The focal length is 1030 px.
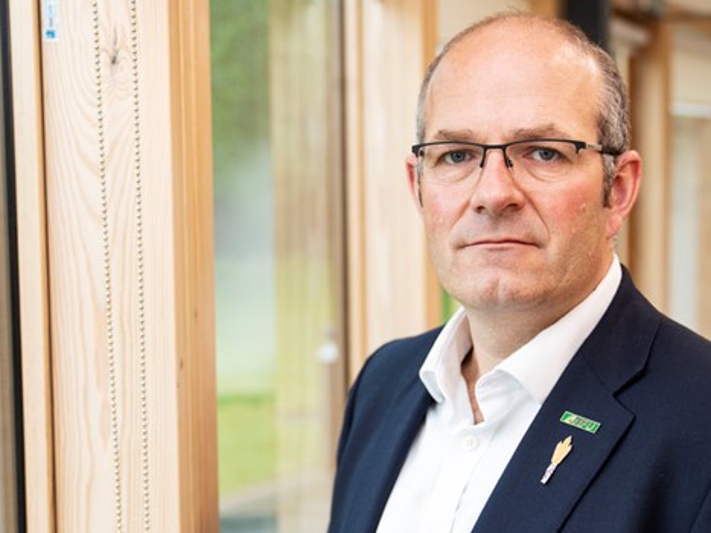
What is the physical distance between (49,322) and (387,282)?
4.71 feet

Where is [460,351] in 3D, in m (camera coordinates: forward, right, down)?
(1.54, 0.16, 0.13)

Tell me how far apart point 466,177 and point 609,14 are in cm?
298

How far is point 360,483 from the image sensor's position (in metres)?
1.52

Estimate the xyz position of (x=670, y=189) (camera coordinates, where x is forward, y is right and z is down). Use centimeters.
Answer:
(515, 159, -39)

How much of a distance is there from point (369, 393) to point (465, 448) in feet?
1.07

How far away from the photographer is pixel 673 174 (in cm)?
547

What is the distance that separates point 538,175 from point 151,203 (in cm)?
53

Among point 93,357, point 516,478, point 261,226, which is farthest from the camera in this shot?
point 261,226

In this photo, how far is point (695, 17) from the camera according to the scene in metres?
5.11

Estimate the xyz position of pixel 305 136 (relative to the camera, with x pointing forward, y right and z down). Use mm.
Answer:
(2673, -130, -337)

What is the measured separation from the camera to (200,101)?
58.7 inches

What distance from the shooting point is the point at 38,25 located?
1.46 m

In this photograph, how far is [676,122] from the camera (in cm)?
562

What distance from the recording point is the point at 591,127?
1.33 m

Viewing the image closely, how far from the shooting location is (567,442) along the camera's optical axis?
4.09 ft

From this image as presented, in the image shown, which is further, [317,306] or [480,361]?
[317,306]

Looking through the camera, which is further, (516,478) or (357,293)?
(357,293)

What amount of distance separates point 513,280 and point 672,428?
273mm

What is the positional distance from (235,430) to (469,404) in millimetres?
1067

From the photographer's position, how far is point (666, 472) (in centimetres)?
115

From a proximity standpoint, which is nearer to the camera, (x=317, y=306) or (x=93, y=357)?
(x=93, y=357)

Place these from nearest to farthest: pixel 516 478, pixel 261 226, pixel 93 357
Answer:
pixel 516 478 → pixel 93 357 → pixel 261 226
